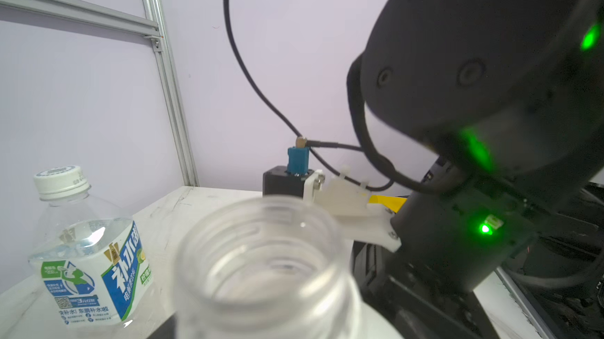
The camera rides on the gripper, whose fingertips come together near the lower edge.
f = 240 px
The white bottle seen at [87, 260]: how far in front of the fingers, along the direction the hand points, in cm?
8.3 cm.

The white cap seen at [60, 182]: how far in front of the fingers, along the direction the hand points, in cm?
10.5 cm.

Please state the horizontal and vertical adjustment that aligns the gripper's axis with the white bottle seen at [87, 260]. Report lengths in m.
Left: 0.167 m and down: 0.044 m.

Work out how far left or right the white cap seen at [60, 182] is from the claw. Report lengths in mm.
Left: 184 mm.

